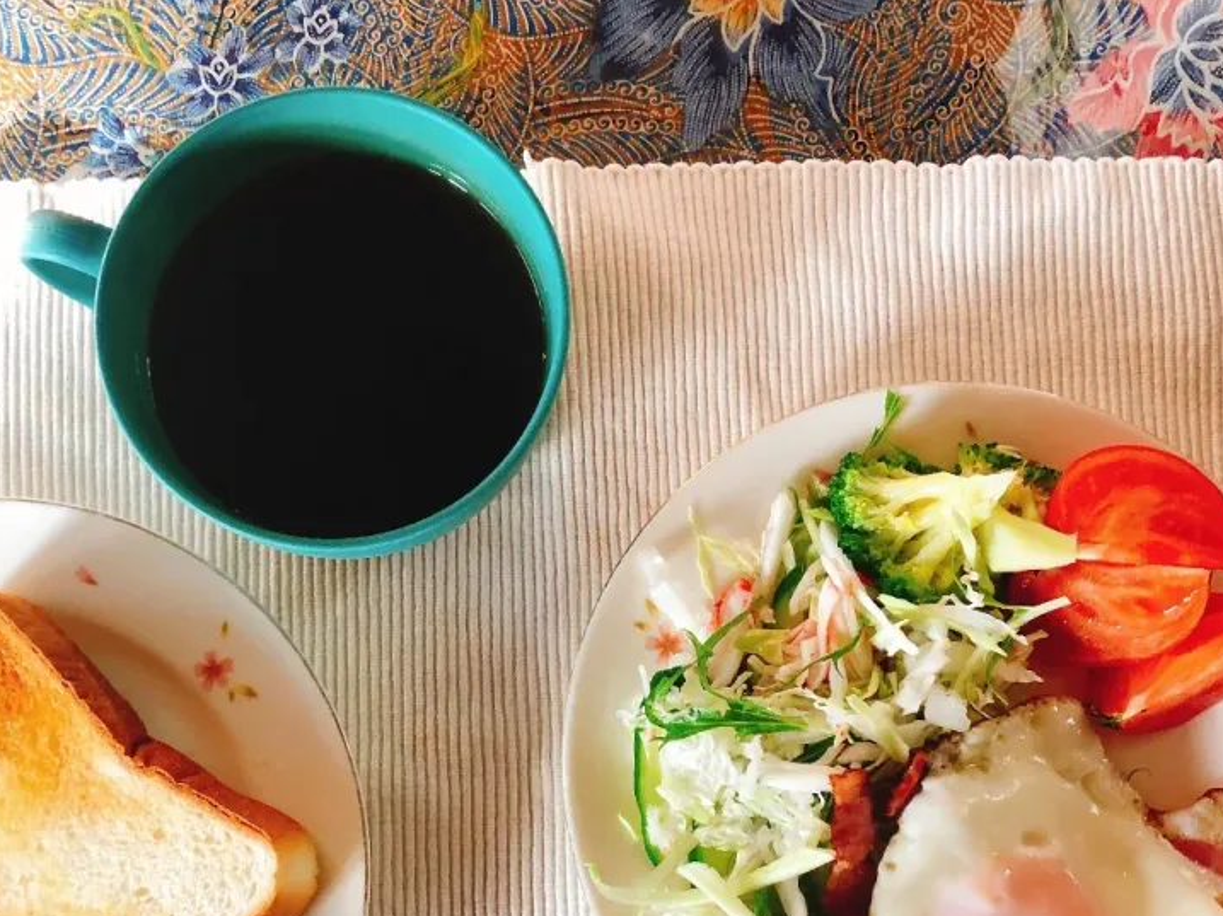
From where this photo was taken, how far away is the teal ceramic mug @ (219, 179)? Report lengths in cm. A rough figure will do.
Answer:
about 45 centimeters
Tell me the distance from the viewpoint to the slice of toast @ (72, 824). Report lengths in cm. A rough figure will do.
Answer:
about 47 centimeters
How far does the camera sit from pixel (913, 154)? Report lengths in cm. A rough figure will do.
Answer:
about 51 centimeters
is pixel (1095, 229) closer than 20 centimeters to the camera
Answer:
no
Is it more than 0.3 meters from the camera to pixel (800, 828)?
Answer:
yes
